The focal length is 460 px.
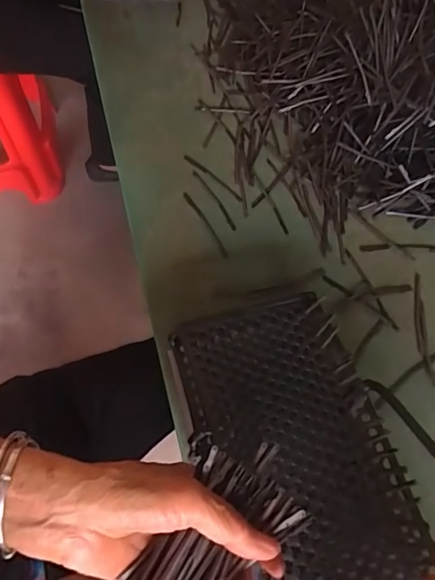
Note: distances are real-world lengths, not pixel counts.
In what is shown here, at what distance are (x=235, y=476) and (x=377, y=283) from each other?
0.327 m

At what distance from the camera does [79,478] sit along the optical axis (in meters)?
0.294

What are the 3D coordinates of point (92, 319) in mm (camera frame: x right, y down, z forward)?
(-308, 62, 1148)

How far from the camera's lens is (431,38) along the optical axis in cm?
52.6

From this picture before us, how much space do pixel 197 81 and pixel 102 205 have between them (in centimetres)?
64.5

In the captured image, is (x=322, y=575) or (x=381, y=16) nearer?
(x=322, y=575)

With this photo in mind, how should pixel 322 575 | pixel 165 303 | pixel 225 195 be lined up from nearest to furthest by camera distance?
1. pixel 322 575
2. pixel 165 303
3. pixel 225 195

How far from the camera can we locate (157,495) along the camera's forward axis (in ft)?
0.968

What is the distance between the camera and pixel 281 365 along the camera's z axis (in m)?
0.430

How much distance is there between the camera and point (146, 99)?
67.0 cm

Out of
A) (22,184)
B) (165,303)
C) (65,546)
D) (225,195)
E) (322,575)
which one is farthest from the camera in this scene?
(22,184)

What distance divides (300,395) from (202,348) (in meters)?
0.093

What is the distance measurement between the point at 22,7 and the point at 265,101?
1.425 ft

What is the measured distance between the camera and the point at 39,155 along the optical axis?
111.4cm

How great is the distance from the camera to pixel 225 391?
0.424m

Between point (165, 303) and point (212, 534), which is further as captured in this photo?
point (165, 303)

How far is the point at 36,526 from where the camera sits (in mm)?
287

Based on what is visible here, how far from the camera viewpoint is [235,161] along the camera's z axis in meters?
0.602

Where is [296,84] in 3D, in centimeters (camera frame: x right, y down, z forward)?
(10.8, -28.6, 60.6)

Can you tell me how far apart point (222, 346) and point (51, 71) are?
70.9cm

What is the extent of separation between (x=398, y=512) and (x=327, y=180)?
1.244ft

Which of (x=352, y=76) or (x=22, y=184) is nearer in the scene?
(x=352, y=76)

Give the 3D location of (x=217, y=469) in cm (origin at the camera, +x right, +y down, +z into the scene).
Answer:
(-0.2, 11.3, 32.7)
